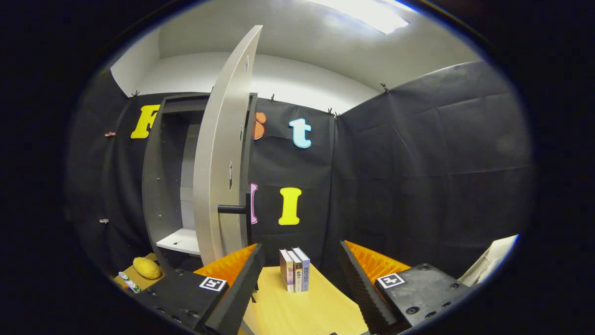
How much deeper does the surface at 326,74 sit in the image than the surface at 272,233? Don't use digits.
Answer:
fifty-two centimetres
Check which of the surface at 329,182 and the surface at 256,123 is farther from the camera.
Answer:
the surface at 329,182
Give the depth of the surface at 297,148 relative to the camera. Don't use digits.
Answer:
one hundred nineteen centimetres
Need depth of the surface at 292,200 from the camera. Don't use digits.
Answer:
one hundred eleven centimetres
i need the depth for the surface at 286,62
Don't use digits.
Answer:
one hundred thirty-six centimetres
